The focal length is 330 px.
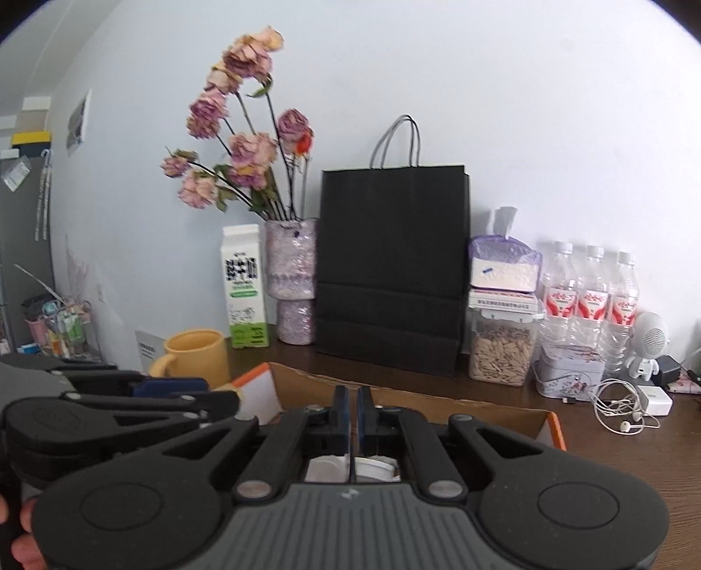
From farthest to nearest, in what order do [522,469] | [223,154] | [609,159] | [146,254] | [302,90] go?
[146,254], [223,154], [302,90], [609,159], [522,469]

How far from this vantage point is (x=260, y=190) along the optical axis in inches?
21.95

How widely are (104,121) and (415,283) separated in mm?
1597

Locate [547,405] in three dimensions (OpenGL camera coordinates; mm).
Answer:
(282, -129, -396)

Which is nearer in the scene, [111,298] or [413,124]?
[413,124]

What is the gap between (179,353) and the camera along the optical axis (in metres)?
0.401

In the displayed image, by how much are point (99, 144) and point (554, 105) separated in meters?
1.726

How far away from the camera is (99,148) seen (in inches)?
40.60

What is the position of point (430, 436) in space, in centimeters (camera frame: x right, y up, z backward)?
(2.0, -3.1, -7.9)

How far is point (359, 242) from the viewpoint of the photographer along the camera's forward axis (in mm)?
527

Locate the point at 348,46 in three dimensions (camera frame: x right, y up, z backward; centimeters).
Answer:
(-0.6, 57.3, -51.7)

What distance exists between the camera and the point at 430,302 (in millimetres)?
489

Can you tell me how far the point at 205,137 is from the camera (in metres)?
0.523

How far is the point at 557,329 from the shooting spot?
1.520 feet

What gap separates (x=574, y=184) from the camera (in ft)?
1.412

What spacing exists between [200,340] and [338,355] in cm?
24.5

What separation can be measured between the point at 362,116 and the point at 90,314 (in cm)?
167.1

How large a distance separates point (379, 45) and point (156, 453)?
2.409ft

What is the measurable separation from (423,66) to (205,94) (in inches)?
15.72

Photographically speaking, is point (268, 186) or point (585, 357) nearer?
point (585, 357)

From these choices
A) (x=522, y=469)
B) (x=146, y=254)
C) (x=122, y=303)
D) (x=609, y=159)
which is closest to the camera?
(x=522, y=469)

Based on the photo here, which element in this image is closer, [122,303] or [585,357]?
[585,357]

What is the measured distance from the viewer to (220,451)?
67mm
